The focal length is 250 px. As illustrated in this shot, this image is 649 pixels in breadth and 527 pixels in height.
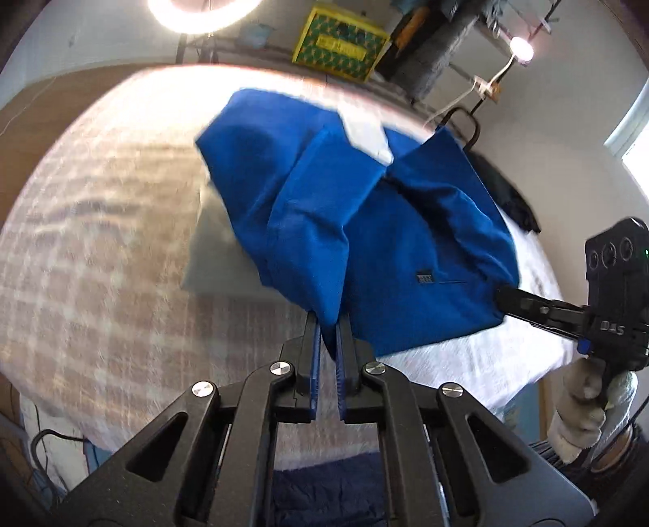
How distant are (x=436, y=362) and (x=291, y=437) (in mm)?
142

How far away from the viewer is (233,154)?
0.157 metres

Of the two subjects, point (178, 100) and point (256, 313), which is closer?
point (256, 313)

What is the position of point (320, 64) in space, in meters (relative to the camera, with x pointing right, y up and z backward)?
(-0.026, 0.790, -0.788)

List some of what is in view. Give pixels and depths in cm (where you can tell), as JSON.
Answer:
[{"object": "yellow crate", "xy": [341, 41]}, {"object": "blue garment", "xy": [365, 211]}, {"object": "small lamp", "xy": [522, 49]}, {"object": "checked bed cover", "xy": [102, 243]}, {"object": "folded white cloth", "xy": [219, 260], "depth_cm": 17.5}, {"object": "black cloth", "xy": [515, 203], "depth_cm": 53.7}]

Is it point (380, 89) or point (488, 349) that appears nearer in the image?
point (488, 349)

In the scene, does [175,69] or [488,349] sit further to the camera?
[175,69]

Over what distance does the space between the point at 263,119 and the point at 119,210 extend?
6.41 inches

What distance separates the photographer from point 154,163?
0.217m

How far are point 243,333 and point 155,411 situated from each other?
92 millimetres

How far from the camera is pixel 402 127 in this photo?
499mm

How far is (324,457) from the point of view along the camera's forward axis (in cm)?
13.8

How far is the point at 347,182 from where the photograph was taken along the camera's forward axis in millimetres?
147

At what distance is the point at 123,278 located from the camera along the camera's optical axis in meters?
0.152

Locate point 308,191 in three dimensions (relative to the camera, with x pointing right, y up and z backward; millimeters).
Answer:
(-11, 38, -140)

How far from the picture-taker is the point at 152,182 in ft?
0.670

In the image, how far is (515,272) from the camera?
0.145 m

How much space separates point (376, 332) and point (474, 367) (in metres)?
0.176
